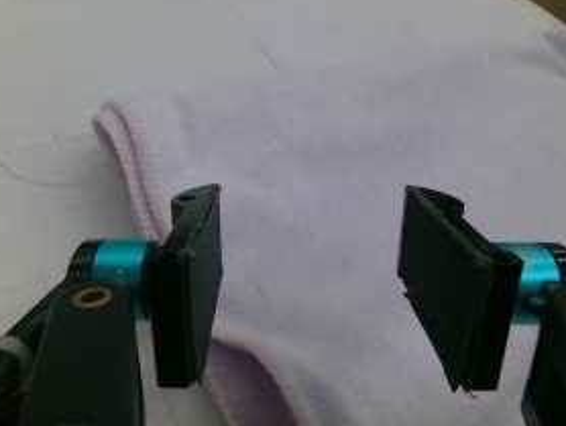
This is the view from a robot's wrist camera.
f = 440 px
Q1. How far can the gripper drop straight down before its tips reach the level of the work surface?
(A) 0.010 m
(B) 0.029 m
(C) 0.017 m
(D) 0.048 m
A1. D

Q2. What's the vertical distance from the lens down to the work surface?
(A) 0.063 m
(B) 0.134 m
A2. B

